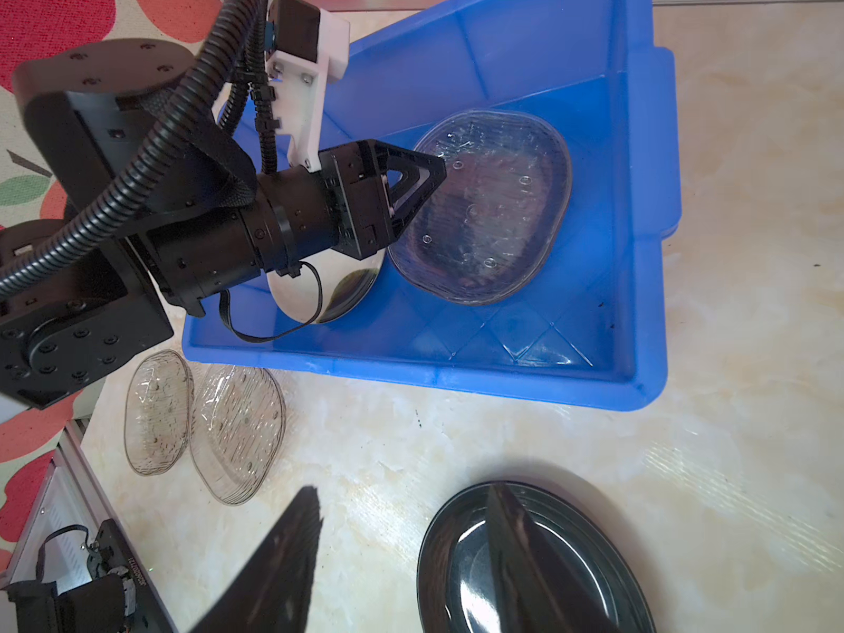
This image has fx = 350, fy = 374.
The sideways and vertical offset from the gripper's axis to the black plate at (454, 561) is 42 mm right and 195 mm down.
Along the gripper's pointing direction, the black plate at (454, 561) lies ahead of the fingertips by 94 mm.
Along the tool axis, the blue plastic bin at (563, 60) sits beyond the tool tip by 252 mm.
Aiming the tool tip at the blue plastic bin at (563, 60) without moving forward requires 125 mm right and 120 mm up.
